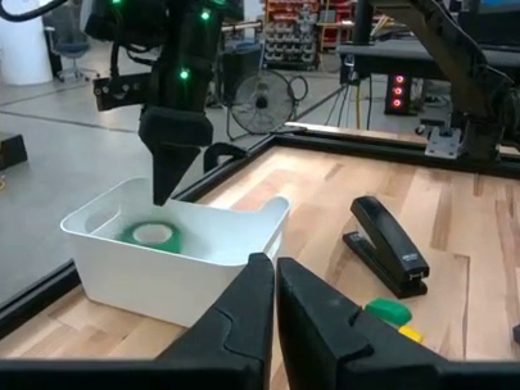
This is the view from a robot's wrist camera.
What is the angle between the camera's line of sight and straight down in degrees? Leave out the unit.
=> 64
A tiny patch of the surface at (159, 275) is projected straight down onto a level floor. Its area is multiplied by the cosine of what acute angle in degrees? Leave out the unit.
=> 86
